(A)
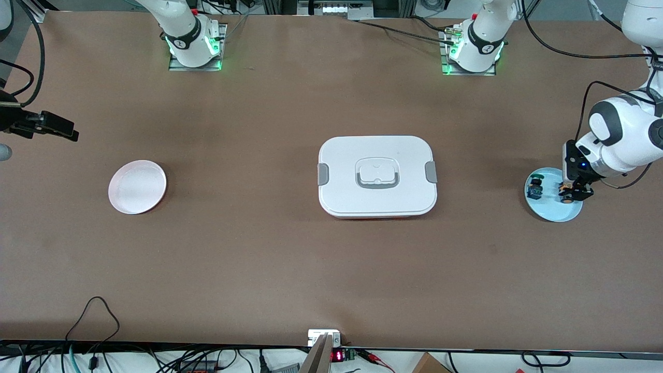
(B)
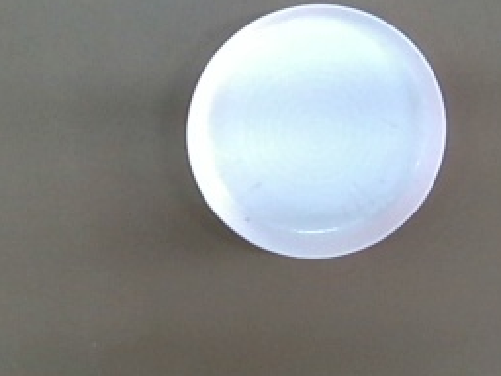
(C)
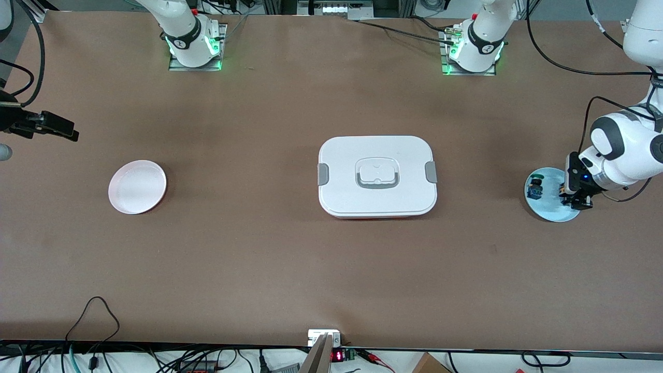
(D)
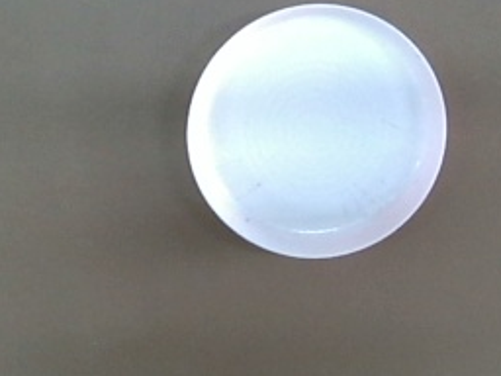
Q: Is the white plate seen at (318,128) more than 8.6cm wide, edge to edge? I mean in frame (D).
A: yes
